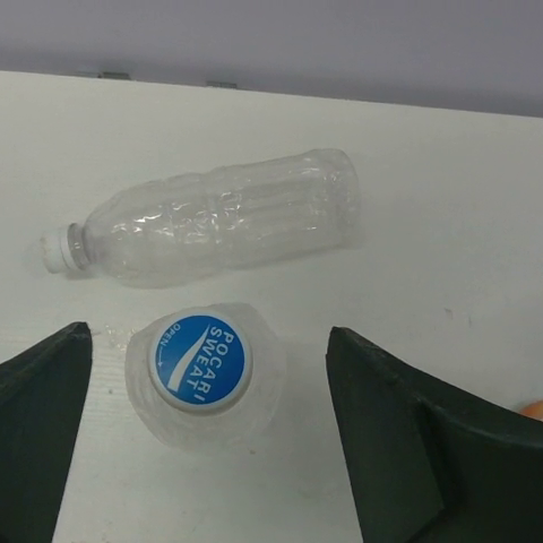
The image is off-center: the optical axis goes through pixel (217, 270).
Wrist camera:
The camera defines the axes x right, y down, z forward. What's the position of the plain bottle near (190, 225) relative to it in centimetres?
(-1.9, -3.1, 34.1)
